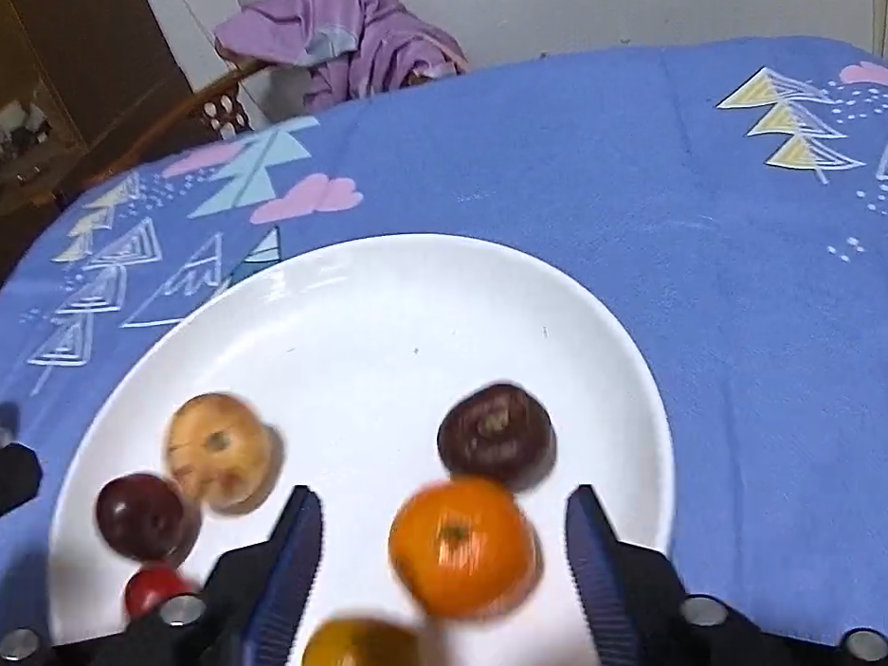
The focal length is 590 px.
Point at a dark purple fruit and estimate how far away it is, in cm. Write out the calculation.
Position in the image: (498, 436)
Opposite edges: (443, 418), (556, 450)
Span in pixels = sqrt((556 - 443)^2 + (450 - 418)^2) = 117 px
Actual span ≈ 4.2 cm
Distance from the camera = focal length * actual span / span in pixels = 590 * 4.2 / 117 = 21.2 cm
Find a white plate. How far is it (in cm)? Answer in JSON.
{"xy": [406, 303], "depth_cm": 28.0}
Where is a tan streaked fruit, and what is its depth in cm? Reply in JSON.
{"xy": [221, 450], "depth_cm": 22.4}
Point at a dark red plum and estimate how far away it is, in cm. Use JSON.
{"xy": [142, 516], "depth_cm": 20.1}
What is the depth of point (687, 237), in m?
0.284
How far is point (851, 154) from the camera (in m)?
0.291
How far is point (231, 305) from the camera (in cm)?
28.8
